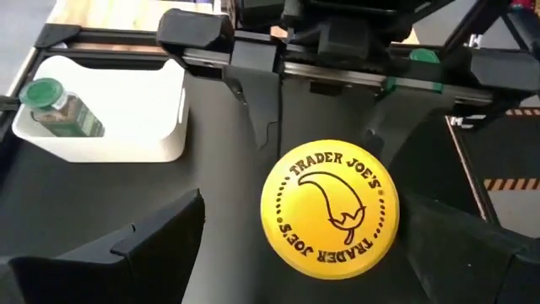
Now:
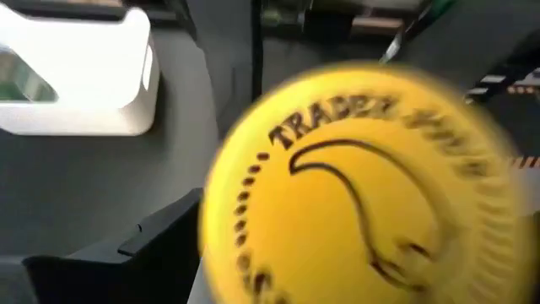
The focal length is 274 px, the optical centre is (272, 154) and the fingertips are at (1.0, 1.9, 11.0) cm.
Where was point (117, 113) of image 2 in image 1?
[158, 144]
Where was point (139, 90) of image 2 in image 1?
[176, 125]
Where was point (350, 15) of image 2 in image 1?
[339, 86]
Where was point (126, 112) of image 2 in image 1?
[164, 143]
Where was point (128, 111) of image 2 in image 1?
[166, 141]
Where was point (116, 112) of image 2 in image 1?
[158, 143]
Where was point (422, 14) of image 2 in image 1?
[382, 89]
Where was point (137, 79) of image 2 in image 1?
[174, 117]
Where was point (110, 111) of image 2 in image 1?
[152, 142]
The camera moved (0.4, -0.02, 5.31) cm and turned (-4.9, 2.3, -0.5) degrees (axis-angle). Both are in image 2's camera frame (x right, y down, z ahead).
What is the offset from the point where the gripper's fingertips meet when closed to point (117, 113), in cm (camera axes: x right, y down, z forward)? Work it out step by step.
Match in image 1: (158, 144)
Lens distortion: small
Without the rotation = (158, 144) rotated by (4.9, -2.3, 0.5) degrees = (144, 119)
Disparity in x = 144 − 117 = 27 px
Pixels from centre = 144 − 272 = -128 px
Depth = (focal length × move right − pixels from centre × move ahead) ÷ disparity = (274 × 0.4 − (-128) × 5.31) ÷ 27 = (109.6 − (-679.68)) ÷ 27 = 789.28 ÷ 27 = 29.2 cm
Right of the camera ≈ -16.7 cm
Down from the camera ≈ -4.4 cm
From the fingertips = (right, down, depth) − fingertips = (-16.7, -4.4, 29.2) − (1.0, 1.9, 11.0) = (-17.7, -6.3, 18.2) cm
Would closing now pinch that exact spot? no
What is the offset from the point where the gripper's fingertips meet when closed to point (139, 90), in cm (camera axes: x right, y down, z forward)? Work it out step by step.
Match in image 1: (176, 125)
Lens distortion: small
Without the rotation = (176, 125) rotated by (4.9, -2.3, 0.5) degrees = (162, 99)
Disparity in x = 162 − 139 = 23 px
Pixels from centre = 162 − 272 = -110 px
Depth = (focal length × move right − pixels from centre × move ahead) ÷ disparity = (274 × 0.4 − (-110) × 5.31) ÷ 23 = (109.6 − (-584.1)) ÷ 23 = 693.7 ÷ 23 = 30.2 cm
Right of the camera = (x − centre x) × depth ÷ focal length = (139 − 272) × 30.2 ÷ 274 = -14.7 cm
Down from the camera = (y − centre y) × depth ÷ focal length = (90 − 154) × 30.2 ÷ 274 = -7.1 cm
From the fingertips = (right, down, depth) − fingertips = (-14.7, -7.1, 30.2) − (1.0, 1.9, 11.0) = (-15.7, -9.0, 19.2) cm
Would closing now pinch that exact spot? no
